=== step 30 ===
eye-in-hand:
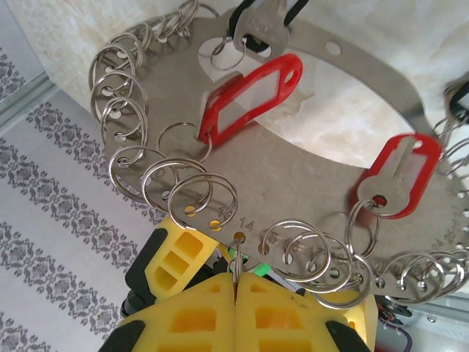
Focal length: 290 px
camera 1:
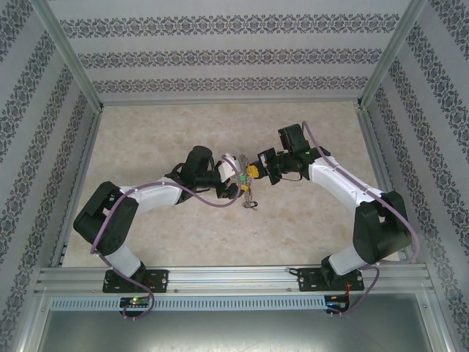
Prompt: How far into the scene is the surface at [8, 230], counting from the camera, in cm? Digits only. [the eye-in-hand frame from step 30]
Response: 63.8

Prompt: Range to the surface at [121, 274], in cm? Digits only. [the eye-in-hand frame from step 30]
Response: 68.6

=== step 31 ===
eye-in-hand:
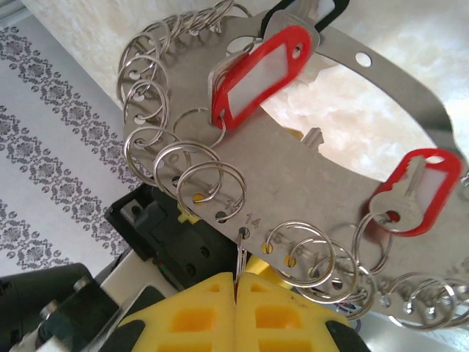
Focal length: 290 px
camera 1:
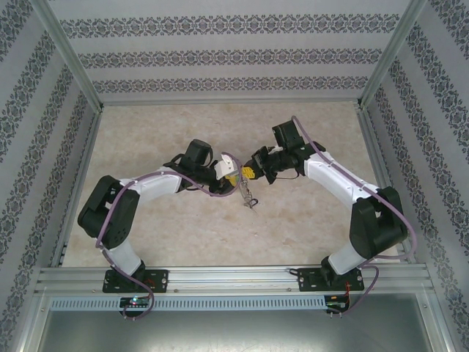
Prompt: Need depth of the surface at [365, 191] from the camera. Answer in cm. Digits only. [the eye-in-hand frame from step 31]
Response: 11.4

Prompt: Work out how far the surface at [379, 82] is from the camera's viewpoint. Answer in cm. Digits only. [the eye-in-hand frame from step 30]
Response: 17.0

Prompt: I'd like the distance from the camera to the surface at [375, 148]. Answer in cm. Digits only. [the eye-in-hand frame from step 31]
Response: 22.8

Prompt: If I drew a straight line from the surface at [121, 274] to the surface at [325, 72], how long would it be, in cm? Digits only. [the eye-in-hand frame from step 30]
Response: 66.6

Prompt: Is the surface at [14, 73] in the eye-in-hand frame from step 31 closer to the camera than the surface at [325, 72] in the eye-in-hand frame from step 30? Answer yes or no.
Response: No

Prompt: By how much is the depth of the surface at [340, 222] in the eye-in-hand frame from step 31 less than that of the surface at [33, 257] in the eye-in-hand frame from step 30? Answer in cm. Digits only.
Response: 53.1

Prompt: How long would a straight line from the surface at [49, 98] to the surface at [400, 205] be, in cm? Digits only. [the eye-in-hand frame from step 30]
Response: 83.7

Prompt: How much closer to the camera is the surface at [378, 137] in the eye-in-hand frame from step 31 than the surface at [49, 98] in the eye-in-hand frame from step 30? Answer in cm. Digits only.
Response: 50.2

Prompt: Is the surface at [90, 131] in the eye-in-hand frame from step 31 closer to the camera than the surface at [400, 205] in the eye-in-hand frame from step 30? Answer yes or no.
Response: No

